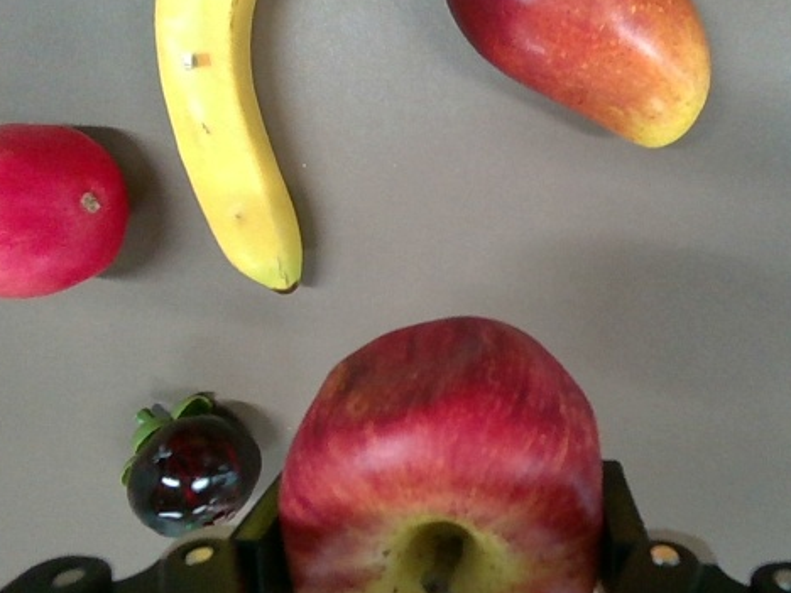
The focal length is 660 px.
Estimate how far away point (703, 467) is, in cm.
34.3
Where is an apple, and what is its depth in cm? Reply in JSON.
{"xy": [441, 487], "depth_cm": 11.5}
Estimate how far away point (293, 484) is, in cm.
12.4
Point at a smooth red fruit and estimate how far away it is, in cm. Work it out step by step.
Pixel: (36, 191)
Endpoints: (38, 125), (38, 294)
Apparent span = 294 − 125 = 169 px
True span ≈ 7.1 cm
Depth = focal length × true span ÷ apparent span = 660 × 7.1 ÷ 169 = 27.7 cm
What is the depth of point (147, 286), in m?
0.330
